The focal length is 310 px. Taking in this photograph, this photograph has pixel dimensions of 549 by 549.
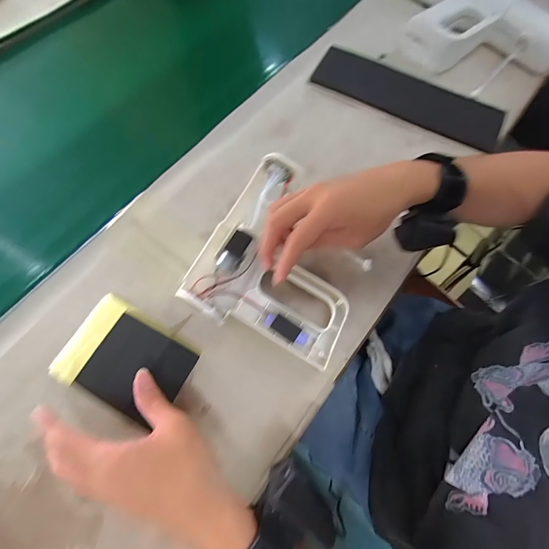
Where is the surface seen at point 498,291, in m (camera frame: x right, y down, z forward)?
(0.817, 0.063, 1.116)

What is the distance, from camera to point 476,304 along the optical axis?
1.154 metres

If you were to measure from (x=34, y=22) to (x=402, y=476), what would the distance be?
1.023 meters

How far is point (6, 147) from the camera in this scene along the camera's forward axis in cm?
80.8

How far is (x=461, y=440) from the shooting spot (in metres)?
0.369

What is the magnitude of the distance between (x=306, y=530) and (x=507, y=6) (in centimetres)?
74.3

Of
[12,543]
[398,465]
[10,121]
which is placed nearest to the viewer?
[12,543]

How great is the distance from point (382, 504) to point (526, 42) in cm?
71.3

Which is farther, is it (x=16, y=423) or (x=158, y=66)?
(x=158, y=66)

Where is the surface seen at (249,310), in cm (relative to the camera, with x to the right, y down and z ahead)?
(-2.8, 4.0, 34.5)

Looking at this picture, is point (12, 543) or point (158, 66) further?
point (158, 66)

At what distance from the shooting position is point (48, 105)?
29.76 inches

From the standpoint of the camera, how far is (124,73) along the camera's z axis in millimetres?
758

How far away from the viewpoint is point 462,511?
12.46 inches

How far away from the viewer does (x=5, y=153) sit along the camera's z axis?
83.2 centimetres

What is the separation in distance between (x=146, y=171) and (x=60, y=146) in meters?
0.225

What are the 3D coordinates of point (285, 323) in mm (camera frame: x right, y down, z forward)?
(12, 52, 330)

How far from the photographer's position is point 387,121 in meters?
0.467

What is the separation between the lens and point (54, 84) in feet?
2.398

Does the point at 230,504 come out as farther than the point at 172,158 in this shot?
No

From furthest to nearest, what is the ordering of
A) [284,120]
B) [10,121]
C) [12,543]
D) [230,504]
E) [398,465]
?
1. [10,121]
2. [284,120]
3. [398,465]
4. [12,543]
5. [230,504]

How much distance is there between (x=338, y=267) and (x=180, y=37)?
0.818 meters

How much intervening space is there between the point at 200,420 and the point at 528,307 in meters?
0.406
